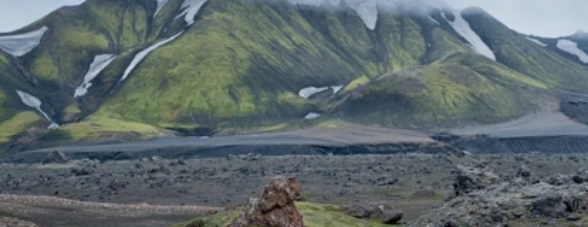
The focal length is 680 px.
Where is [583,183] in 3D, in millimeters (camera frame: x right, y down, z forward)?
(15941, 3923, 40756)

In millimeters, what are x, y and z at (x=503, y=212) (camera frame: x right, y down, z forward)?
(9081, 4339, 31621)

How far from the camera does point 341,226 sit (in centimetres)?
3645

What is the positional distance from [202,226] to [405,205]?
4353cm

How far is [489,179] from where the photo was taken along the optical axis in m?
46.2

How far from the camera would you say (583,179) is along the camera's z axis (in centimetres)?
4385

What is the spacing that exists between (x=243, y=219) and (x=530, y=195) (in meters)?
13.6

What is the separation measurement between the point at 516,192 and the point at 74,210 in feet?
150

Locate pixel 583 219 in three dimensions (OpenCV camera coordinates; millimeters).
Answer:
(11897, 4409, 30423)

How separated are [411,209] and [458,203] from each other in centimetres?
3699

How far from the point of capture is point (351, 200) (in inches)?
3212

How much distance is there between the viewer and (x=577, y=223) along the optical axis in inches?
1180

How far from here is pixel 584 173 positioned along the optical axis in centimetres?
4586

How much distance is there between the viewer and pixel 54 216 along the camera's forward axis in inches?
2421

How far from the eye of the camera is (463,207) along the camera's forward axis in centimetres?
3323

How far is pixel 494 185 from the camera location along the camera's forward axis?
141ft
